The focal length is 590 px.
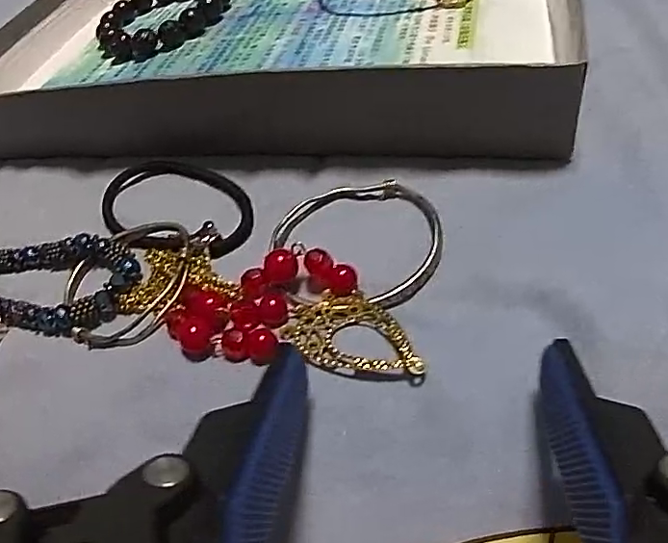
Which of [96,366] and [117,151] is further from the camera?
[117,151]

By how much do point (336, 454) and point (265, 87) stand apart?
11.3 cm

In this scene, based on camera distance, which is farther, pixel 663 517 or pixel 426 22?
pixel 426 22

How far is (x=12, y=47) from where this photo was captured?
0.951ft

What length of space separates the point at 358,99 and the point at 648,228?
0.315 feet

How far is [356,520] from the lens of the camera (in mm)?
121

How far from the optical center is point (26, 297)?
0.605 ft

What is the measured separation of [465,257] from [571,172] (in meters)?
0.049

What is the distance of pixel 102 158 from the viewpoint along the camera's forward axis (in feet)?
0.735

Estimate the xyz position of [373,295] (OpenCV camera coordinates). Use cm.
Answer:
(1.0, 0.6, 15.7)

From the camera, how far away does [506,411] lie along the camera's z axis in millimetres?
128

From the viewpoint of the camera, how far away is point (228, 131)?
199mm

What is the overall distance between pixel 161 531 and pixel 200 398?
74 millimetres

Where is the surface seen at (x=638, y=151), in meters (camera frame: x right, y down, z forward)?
(0.101, -0.039, 0.176)

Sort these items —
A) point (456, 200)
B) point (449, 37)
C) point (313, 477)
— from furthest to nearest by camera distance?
point (449, 37) > point (456, 200) > point (313, 477)

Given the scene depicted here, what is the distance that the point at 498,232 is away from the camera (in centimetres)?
16.3

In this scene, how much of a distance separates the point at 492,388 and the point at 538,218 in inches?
2.28

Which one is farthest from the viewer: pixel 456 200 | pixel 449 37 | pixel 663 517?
pixel 449 37

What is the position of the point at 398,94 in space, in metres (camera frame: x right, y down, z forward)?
(0.019, -0.053, 0.172)

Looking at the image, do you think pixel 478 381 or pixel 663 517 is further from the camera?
pixel 478 381

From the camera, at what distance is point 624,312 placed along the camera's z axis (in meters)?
0.138

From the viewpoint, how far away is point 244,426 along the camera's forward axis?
9.6 cm

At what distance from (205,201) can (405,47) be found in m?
0.114
